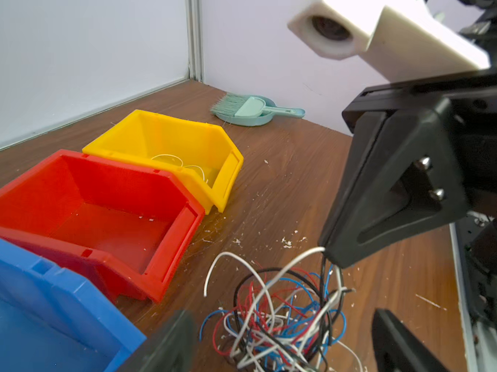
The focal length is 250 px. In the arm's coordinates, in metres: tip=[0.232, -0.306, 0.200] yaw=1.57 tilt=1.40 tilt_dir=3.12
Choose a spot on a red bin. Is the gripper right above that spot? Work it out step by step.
Red bin: pixel (106, 216)
Spot straight below the gripper: below the picture
Gap right in the picture ≈ -0.210 m
Gap up in the picture ≈ 0.188 m
Picture right, in the arm's axes = (cos(yaw), sin(yaw)) = (cos(1.57), sin(1.57)) = (0.001, 1.000)
Picture up, in the arm's axes = (-sin(yaw), cos(yaw)) = (-1.000, 0.001)
Move = gap right × picture right + gap up × picture up = -0.210 × (0.001, 1.000) + 0.188 × (-1.000, 0.001) = (-0.188, -0.210) m
Target = tip + move = (0.232, -0.306) + (-0.188, -0.210) = (0.044, -0.516) m
Distance to move = √((-0.188)² + (-0.210)²) = 0.282 m
Lined up (within 0.02 m)? 0.282 ≥ 0.02, so no
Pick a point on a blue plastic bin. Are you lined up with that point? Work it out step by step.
Blue plastic bin: pixel (19, 317)
Spot straight below the gripper: below the picture
Gap right in the picture ≈ -0.224 m
Gap up in the picture ≈ 0.065 m
Picture right, in the arm's axes = (cos(yaw), sin(yaw)) = (cos(1.57), sin(1.57)) = (0.001, 1.000)
Picture up, in the arm's axes = (-sin(yaw), cos(yaw)) = (-1.000, 0.001)
Move = gap right × picture right + gap up × picture up = -0.224 × (0.001, 1.000) + 0.065 × (-1.000, 0.001) = (-0.065, -0.224) m
Target = tip + move = (0.232, -0.306) + (-0.065, -0.224) = (0.167, -0.530) m
Distance to move = √((-0.065)² + (-0.224)²) = 0.233 m
Lined up (within 0.02 m)? 0.233 ≥ 0.02, so no
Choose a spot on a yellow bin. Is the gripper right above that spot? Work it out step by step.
Yellow bin: pixel (192, 149)
Spot straight below the gripper: below the picture
Gap right in the picture ≈ -0.129 m
Gap up in the picture ≈ 0.310 m
Picture right, in the arm's axes = (cos(yaw), sin(yaw)) = (cos(1.57), sin(1.57)) = (0.001, 1.000)
Picture up, in the arm's axes = (-sin(yaw), cos(yaw)) = (-1.000, 0.001)
Move = gap right × picture right + gap up × picture up = -0.129 × (0.001, 1.000) + 0.310 × (-1.000, 0.001) = (-0.310, -0.129) m
Target = tip + move = (0.232, -0.306) + (-0.310, -0.129) = (-0.078, -0.435) m
Distance to move = √((-0.310)² + (-0.129)²) = 0.336 m
Lined up (within 0.02 m)? 0.336 ≥ 0.02, so no
